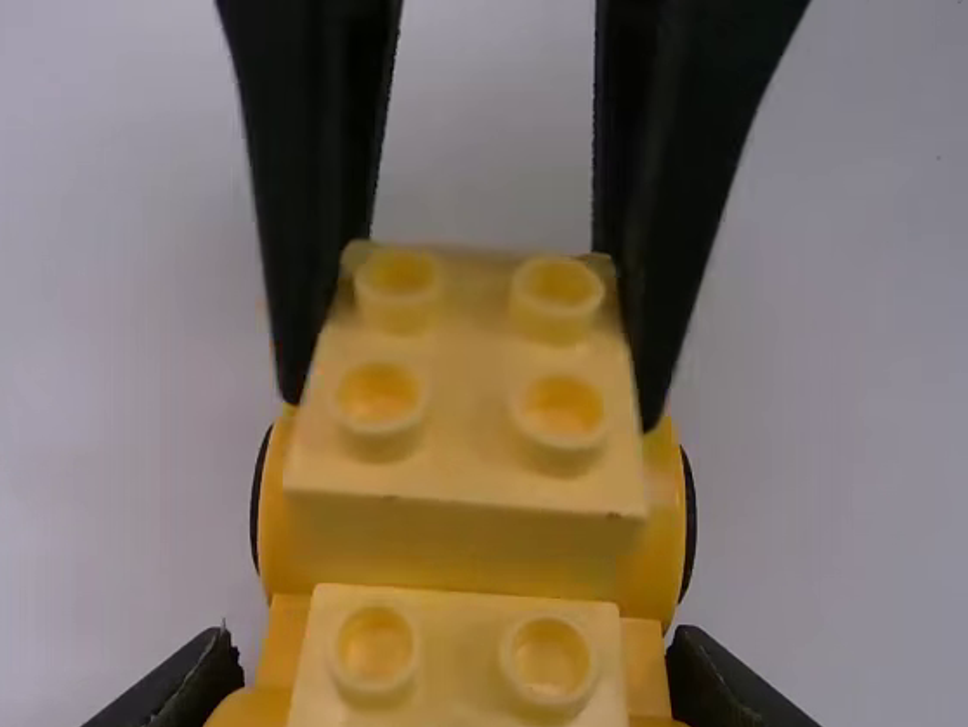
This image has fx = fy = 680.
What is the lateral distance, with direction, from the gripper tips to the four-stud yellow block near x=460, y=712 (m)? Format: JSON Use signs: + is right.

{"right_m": 0.002}

